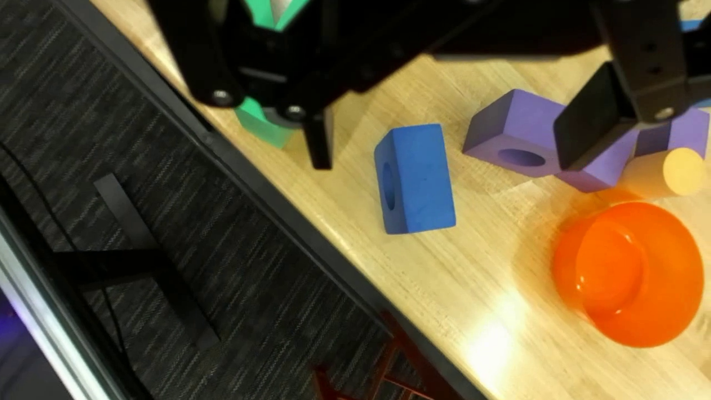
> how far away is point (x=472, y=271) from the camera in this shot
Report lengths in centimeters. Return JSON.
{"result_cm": 34.4}
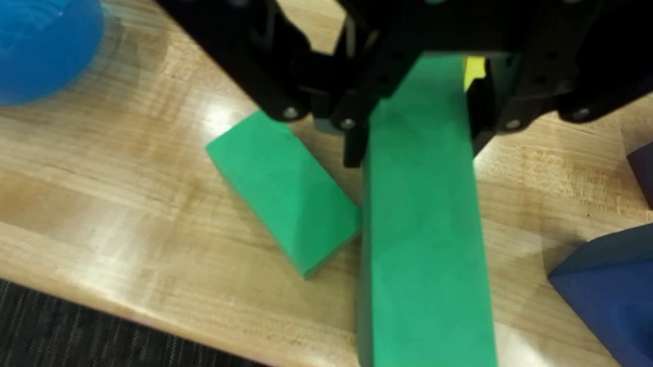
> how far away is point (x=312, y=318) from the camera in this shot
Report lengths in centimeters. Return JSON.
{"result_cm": 17.5}
